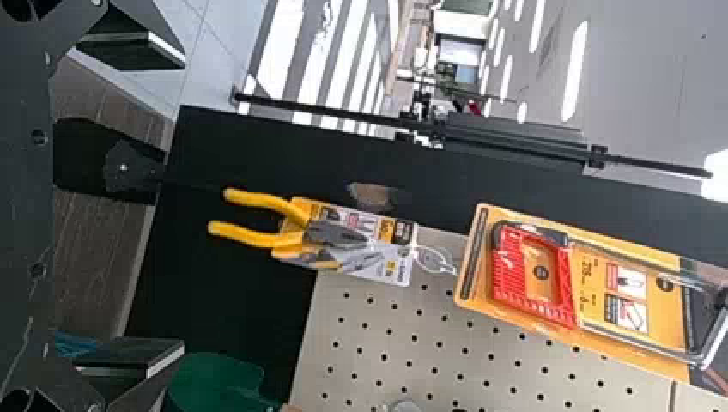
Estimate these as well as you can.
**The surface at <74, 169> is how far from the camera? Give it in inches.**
15.3

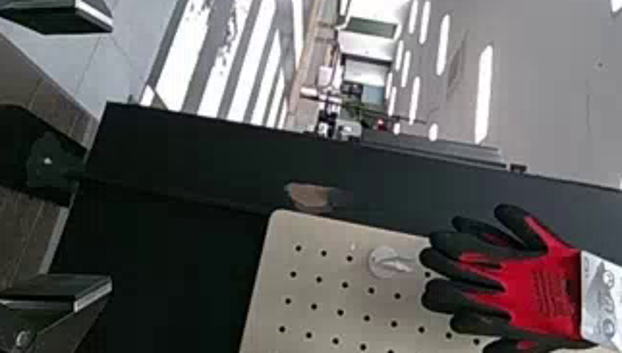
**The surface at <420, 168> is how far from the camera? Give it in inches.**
20.7

